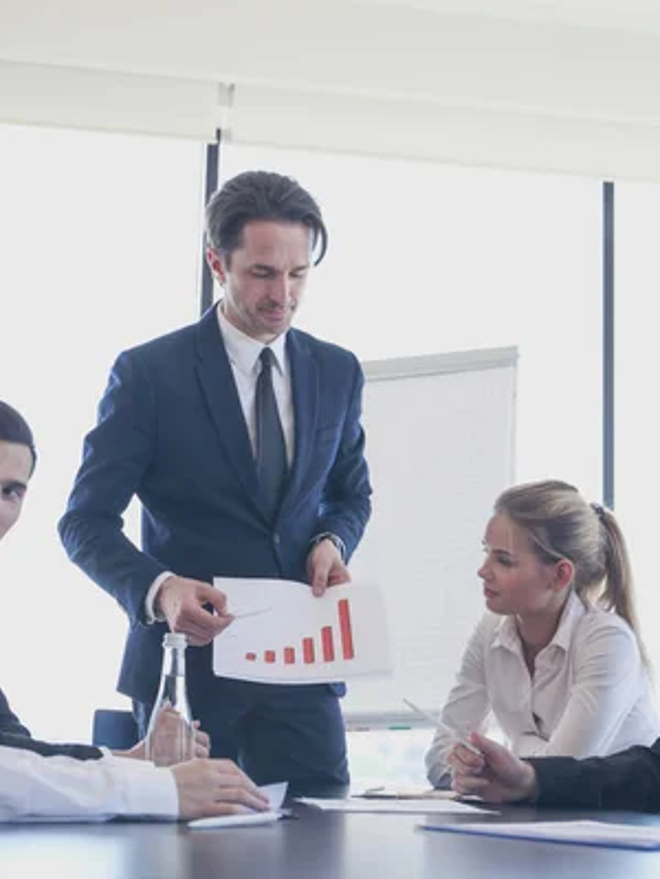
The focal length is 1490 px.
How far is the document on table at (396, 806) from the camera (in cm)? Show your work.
Edge pixels: (305, 805), (484, 808)
Actual span ≈ 21.3 cm
Span in the image = √((484 - 305)² + (808 - 805)²) = 179 px
Distance = focal length × actual span / span in the image = 1490 × 21.3 / 179 = 177.3 cm
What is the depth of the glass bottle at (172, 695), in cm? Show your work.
Edge pixels: (176, 632), (168, 765)
Actual span ≈ 15.9 cm
Span in the image = √((176 - 168)² + (765 - 632)²) = 133 px
Distance = focal length × actual span / span in the image = 1490 × 15.9 / 133 = 178.1 cm
